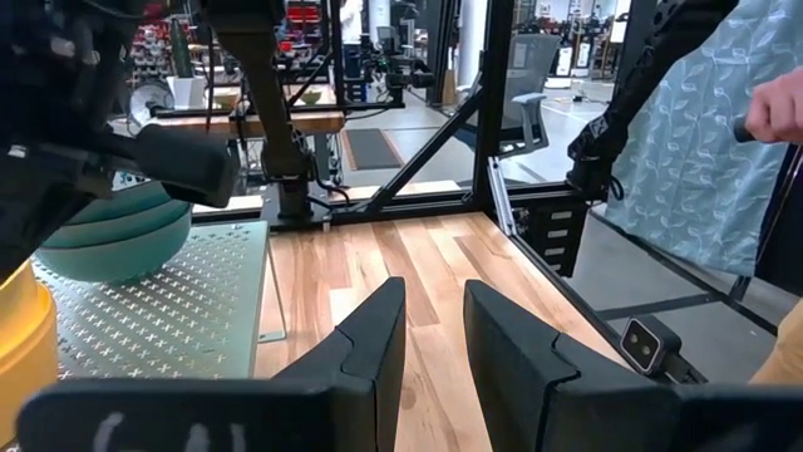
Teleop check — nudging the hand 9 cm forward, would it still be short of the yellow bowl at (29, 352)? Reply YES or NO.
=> NO.
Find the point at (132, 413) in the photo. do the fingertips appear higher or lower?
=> Higher.
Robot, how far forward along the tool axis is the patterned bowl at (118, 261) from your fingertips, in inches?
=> 6.9 in.
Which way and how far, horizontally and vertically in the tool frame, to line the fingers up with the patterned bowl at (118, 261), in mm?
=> Left by 222 mm / down by 68 mm.
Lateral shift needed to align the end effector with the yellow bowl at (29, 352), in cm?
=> Left by 19.5 cm.
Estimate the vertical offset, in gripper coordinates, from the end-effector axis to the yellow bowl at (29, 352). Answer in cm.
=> Down by 6.9 cm.
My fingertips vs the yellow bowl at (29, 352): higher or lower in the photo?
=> Higher.
